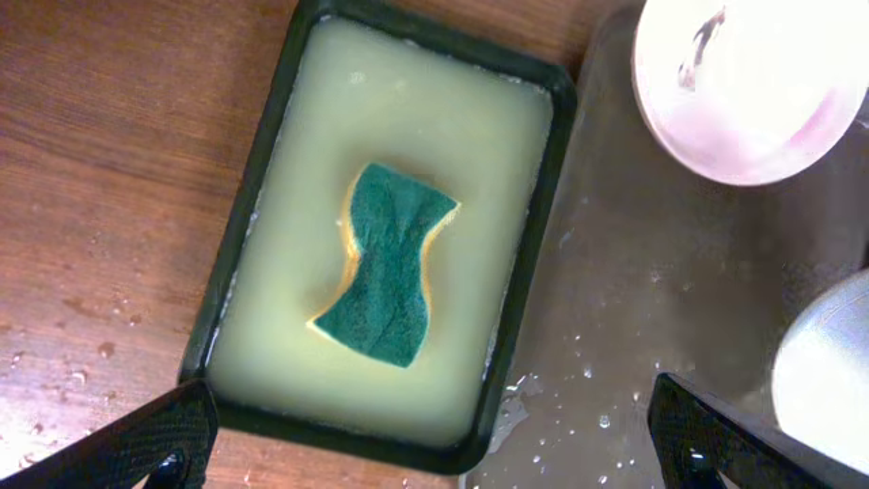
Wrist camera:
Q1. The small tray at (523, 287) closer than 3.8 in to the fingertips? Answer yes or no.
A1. no

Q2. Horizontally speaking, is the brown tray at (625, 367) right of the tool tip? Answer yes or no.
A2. yes

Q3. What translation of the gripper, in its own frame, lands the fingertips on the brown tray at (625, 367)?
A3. 5.7 in right / 6.2 in down / 7.4 in forward

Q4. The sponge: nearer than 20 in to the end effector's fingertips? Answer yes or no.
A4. yes

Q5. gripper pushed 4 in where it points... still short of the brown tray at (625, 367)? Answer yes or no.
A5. yes

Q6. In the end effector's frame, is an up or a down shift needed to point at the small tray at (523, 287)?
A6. down

